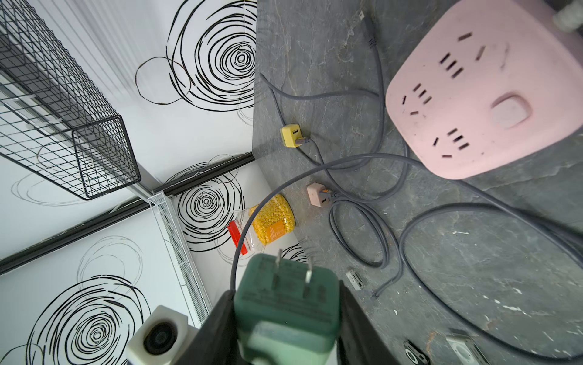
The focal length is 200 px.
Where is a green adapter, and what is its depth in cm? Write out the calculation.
Pixel: (288, 293)
Opposite edges: (234, 309), (339, 309)
Size in the image = 339 - 234 = 105 px
Actual size ≈ 4.0 cm
Depth = focal length · actual size / size in the image = 200 · 4.0 / 105 = 7.6 cm
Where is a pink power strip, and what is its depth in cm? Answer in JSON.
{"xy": [484, 92], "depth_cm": 12.9}
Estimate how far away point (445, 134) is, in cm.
15.9
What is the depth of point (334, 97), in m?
0.295
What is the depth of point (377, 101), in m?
0.235
